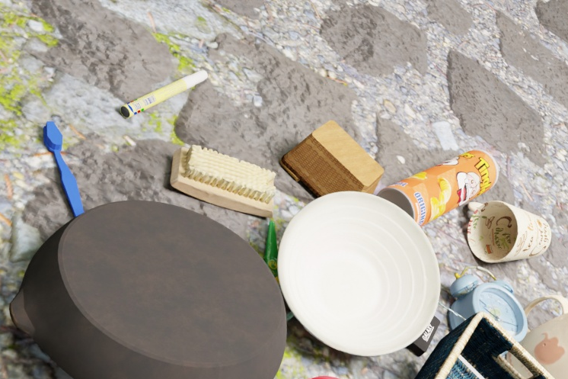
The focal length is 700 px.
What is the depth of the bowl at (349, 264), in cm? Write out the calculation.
Edges: (356, 191), (356, 355)
Real size across the line of sight: about 17.3 cm
Size in pixels = 355 - 191 = 164 px
Distance = focal length * real size / size in pixels = 700 * 17.3 / 164 = 73.8 cm
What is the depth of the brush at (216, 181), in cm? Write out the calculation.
Edges: (172, 158), (275, 194)
Real size across the line of sight: about 11.7 cm
Size in pixels = sqrt((275 - 172)^2 + (194 - 158)^2) = 109 px
Distance = focal length * real size / size in pixels = 700 * 11.7 / 109 = 75.1 cm
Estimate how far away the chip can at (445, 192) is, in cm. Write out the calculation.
Edges: (399, 207), (497, 164)
Real size across the line of sight: about 13.9 cm
Size in pixels = sqrt((497 - 399)^2 + (207 - 164)^2) = 107 px
Distance = focal length * real size / size in pixels = 700 * 13.9 / 107 = 90.9 cm
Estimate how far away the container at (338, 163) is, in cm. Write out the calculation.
Edges: (310, 133), (372, 193)
Real size across the line of sight: about 10.3 cm
Size in pixels = sqrt((372 - 310)^2 + (193 - 133)^2) = 86 px
Distance = focal length * real size / size in pixels = 700 * 10.3 / 86 = 83.8 cm
